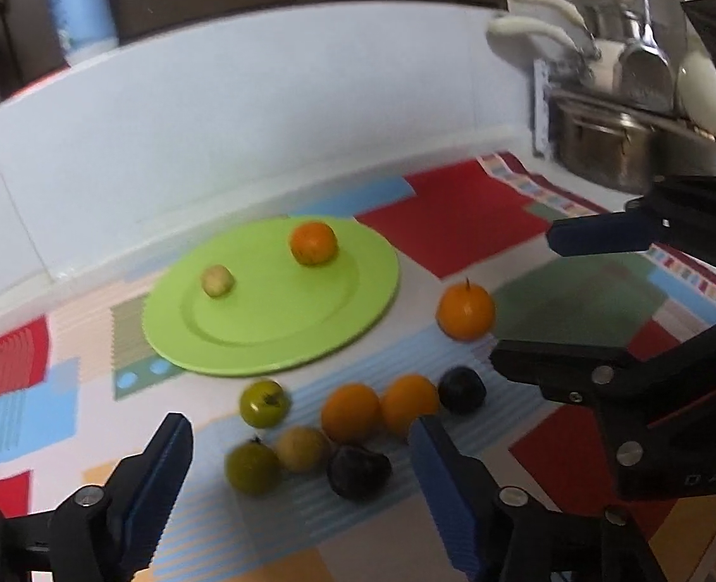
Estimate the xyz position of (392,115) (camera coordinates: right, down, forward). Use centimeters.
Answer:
(4.8, -21.8, 45.0)

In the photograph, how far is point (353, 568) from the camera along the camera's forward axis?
0.145 meters

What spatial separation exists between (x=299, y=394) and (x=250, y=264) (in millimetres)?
167

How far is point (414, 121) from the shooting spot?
18.47 inches

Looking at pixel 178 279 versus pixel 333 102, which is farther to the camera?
pixel 333 102

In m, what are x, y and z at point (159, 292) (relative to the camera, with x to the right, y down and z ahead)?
(-0.178, -0.001, 0.319)

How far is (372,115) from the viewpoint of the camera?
0.437 meters

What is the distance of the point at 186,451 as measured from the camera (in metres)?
0.098

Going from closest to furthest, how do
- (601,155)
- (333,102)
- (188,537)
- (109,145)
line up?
(188,537) → (109,145) → (333,102) → (601,155)

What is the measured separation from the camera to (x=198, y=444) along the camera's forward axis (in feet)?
0.678

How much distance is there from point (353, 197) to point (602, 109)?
1.252 ft

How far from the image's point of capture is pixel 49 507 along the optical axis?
0.527 feet

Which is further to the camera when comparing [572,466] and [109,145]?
[109,145]

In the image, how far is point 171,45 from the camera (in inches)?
11.36

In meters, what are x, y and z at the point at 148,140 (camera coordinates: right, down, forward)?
(-0.200, -0.154, 0.323)

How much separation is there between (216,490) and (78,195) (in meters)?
0.317

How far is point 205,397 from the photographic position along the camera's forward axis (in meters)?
0.238

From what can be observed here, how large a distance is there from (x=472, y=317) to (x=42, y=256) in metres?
0.412

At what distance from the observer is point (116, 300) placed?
1.108 ft

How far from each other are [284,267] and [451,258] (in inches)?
5.99

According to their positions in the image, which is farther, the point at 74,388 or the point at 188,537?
the point at 74,388

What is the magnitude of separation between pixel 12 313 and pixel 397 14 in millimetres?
563

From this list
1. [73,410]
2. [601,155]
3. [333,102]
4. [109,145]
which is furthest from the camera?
[601,155]
